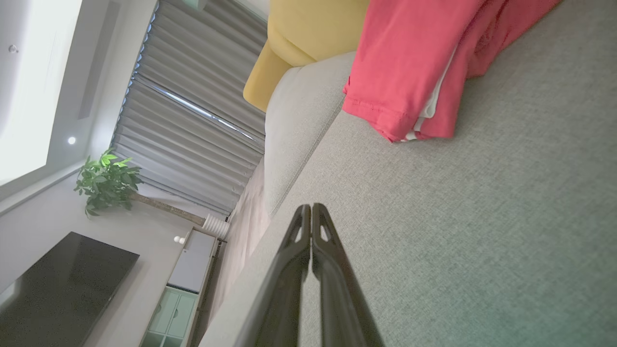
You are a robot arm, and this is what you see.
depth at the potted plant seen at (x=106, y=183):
287 centimetres.
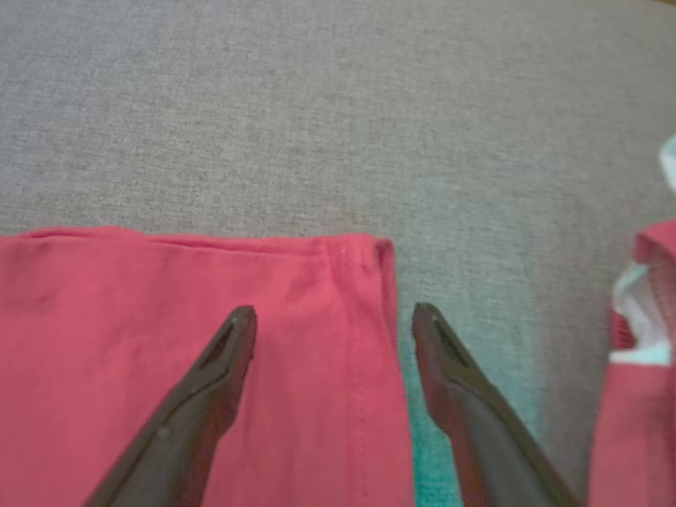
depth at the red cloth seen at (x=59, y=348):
10 centimetres.
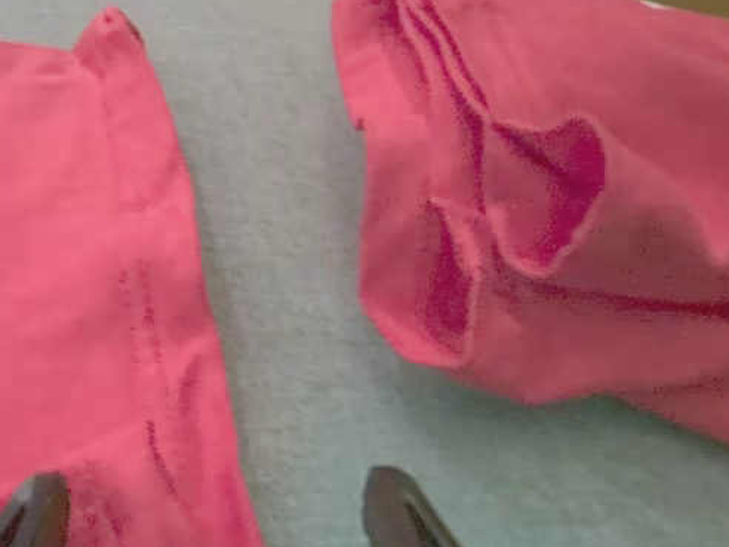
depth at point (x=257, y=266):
17 centimetres.
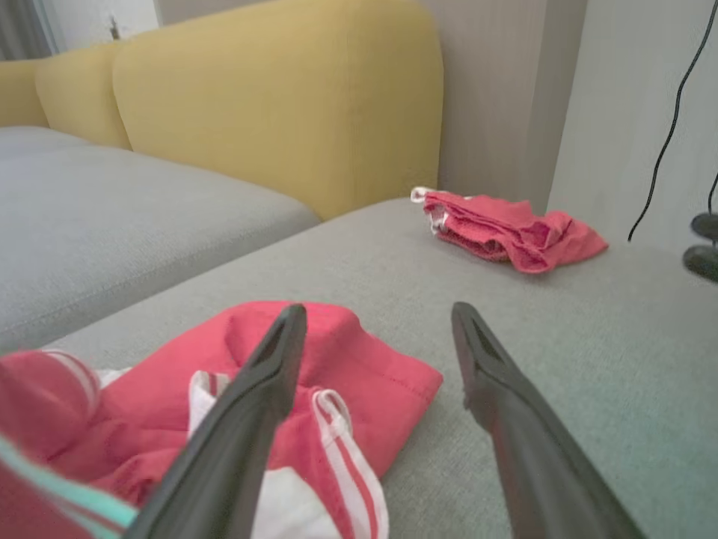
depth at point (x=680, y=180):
73 centimetres.
